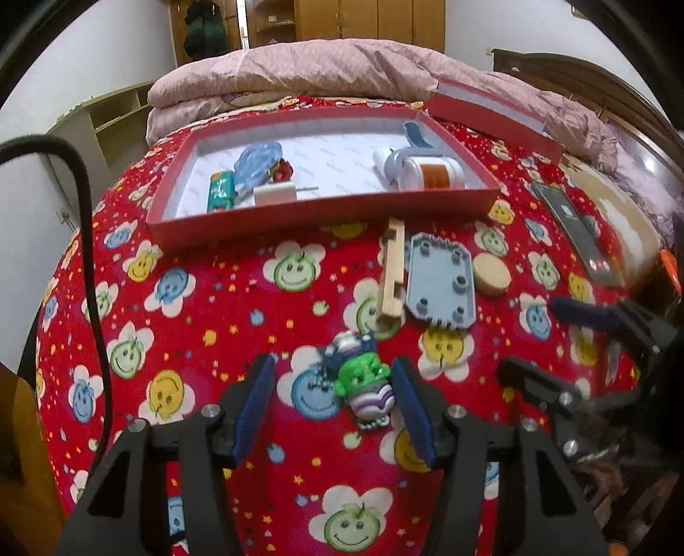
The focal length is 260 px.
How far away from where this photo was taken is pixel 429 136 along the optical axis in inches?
10.23

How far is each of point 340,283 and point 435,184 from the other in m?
0.102

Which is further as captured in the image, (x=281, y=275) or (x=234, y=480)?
(x=281, y=275)

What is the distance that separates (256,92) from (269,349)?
76.0 centimetres

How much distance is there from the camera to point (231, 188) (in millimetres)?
194

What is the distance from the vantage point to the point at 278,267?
6.46 inches

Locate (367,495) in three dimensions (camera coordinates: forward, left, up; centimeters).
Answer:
(9.4, -1.7, -9.4)

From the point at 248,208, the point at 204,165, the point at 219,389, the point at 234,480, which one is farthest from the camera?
the point at 204,165

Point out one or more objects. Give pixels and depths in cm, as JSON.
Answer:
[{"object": "white plug", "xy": [276, 195], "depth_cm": 16.1}, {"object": "lint roller", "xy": [428, 169], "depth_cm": 16.6}, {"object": "bedspread", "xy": [240, 308], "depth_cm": 14.9}, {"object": "blue foil packet", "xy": [257, 165], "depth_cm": 20.8}, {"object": "teal tube", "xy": [221, 195], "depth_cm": 18.8}]

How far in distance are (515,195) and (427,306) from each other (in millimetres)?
202

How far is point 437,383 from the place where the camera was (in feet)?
0.407

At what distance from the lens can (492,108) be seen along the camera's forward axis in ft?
1.278

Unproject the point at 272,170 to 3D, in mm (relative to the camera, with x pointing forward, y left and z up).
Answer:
(206, 51, 107)

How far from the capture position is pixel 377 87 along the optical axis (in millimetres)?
580

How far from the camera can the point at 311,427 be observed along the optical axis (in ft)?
0.373

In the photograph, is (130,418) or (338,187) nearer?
(130,418)

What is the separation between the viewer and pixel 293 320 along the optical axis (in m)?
0.145

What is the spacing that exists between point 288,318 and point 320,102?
0.495 meters
